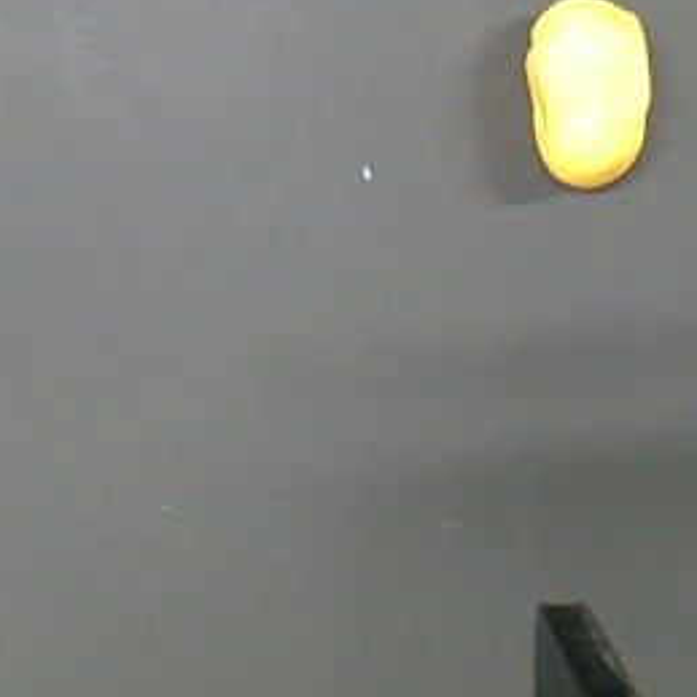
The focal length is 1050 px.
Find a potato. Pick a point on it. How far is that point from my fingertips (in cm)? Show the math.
Where the fingertips would meet: pixel (233, 675), depth ≈ 16.4 cm
Potato: pixel (590, 95), depth ≈ 49.7 cm
Forward = object depth - fingertip depth = 49.7 - 16.4 = 33.3 cm
Right of the fingertips ≈ 15.0 cm
Down from the fingertips ≈ -15.1 cm
Total distance = √(forward² + right² + down²) = √(33.3² + 15.0² + (-15.1)²) = 39.5 cm
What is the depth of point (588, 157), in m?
0.51
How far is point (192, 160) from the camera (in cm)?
56.1
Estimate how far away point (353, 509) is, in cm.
58.8
